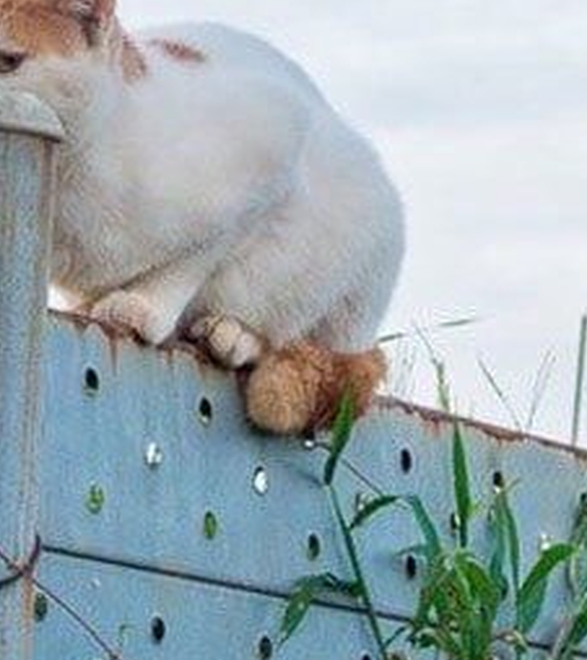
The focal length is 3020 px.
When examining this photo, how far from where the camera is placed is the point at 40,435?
283cm

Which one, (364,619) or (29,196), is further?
(364,619)

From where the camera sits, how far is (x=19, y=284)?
2819 mm

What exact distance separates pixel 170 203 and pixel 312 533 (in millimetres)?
413

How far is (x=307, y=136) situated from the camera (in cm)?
363

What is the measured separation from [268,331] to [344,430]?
0.18m

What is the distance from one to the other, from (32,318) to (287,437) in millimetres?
550

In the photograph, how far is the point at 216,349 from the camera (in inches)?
130

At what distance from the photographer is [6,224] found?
2840 millimetres

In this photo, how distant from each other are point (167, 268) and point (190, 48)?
1.34 ft

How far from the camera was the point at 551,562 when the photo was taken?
3439 millimetres

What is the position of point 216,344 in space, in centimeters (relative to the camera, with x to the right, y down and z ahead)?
(-8, 2, 330)

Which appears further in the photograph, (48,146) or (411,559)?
(411,559)

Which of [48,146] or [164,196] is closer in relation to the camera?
[48,146]

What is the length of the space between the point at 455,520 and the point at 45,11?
2.48ft

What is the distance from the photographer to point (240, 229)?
11.4 feet

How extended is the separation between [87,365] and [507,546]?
72cm

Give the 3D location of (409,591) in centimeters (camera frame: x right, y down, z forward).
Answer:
(13, 30, 345)

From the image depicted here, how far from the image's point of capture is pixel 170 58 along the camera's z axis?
364 cm

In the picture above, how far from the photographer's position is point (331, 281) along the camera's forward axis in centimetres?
358

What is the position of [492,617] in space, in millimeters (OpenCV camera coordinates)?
(223, 323, 3405)
